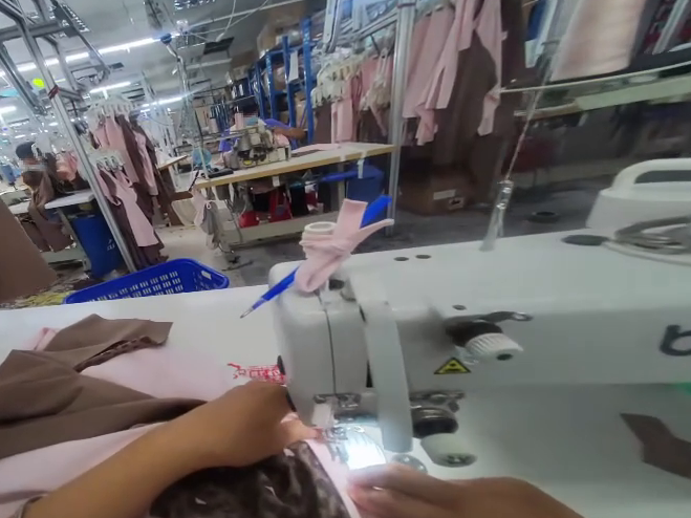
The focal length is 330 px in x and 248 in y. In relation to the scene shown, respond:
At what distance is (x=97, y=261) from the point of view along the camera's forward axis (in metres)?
1.774

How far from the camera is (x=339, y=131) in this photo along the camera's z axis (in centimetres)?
237.7

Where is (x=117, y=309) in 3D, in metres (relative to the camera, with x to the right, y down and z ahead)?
(-0.344, 0.111, 0.446)

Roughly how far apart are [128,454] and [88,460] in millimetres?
45

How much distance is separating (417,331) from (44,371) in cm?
31.8

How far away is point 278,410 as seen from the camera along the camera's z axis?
267 mm

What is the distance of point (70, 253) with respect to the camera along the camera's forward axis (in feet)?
6.489

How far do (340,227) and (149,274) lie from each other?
1.575 metres

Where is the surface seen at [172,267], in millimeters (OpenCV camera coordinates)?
(-819, 52, 1528)

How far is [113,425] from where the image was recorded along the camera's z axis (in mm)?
220

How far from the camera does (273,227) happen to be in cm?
242.9

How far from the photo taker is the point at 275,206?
212.9cm

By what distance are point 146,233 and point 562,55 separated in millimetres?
2090

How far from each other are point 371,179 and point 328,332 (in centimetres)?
216.4

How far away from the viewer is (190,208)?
273.1cm

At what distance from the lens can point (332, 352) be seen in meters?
0.173

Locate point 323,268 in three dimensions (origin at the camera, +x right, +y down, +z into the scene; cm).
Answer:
(-1.0, 0.6, 17.6)
